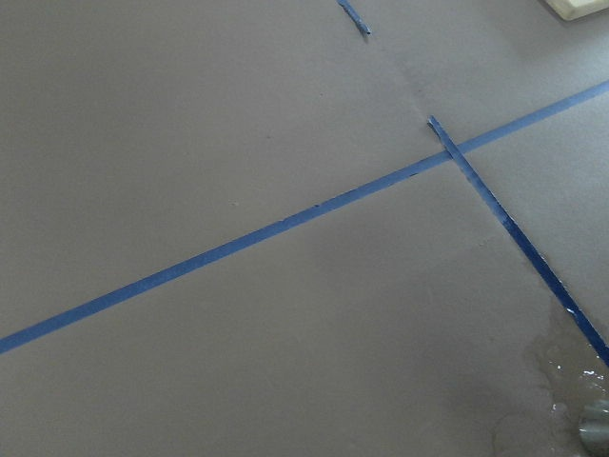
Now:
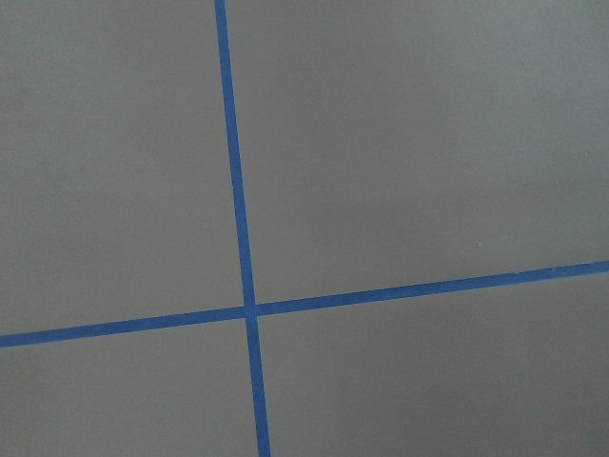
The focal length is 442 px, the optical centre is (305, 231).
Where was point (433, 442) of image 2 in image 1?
[237, 437]
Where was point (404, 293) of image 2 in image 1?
[166, 276]
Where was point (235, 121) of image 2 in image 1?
out of view
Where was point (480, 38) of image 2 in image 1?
[195, 26]
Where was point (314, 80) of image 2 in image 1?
[27, 96]
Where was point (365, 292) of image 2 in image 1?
[119, 289]
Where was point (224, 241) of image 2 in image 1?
out of view
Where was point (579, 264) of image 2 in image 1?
[345, 192]
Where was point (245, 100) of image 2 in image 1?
out of view
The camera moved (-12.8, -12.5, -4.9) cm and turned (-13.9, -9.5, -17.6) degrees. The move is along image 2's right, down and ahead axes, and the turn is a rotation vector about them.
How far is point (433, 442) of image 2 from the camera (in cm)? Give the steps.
Match in image 1: (237, 437)
Lens distortion: small
Without the rotation = (237, 437) rotated by (13.9, 9.5, 17.6) degrees = (274, 300)
Disparity in x = 274 − 433 = -159 px
Pixels from centre = 274 − 305 = -31 px
Depth = (focal length × move right − pixels from centre × move ahead) ÷ disparity = (442 × (-12.8) − (-31) × (-4.9)) ÷ (-159) = (-5657.6 − 151.9) ÷ (-159) = -5809.5 ÷ (-159) = 36.5 cm
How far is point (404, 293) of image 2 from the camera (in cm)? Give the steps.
Match in image 1: (166, 276)
Lens distortion: small
Without the rotation = (166, 276) rotated by (13.9, 9.5, 17.6) degrees = (250, 138)
Disparity in y = 138 − 293 = -155 px
Pixels from centre = 138 − 231 = -93 px
Depth = (focal length × move down − pixels from centre × move ahead) ÷ disparity = (442 × (-12.5) − (-93) × (-4.9)) ÷ (-155) = (-5525 − 455.7) ÷ (-155) = -5980.7 ÷ (-155) = 38.6 cm
